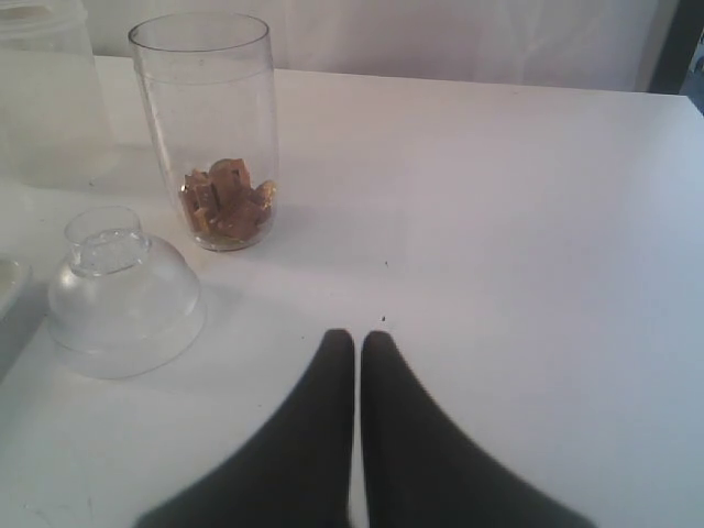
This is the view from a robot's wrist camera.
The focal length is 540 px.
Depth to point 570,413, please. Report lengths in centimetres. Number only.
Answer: 29.8
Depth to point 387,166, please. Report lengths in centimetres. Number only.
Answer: 52.0
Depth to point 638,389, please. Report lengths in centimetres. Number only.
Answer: 31.1
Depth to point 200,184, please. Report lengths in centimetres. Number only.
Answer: 36.7
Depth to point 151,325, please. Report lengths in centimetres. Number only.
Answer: 31.4
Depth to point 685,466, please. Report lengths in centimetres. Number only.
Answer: 27.3
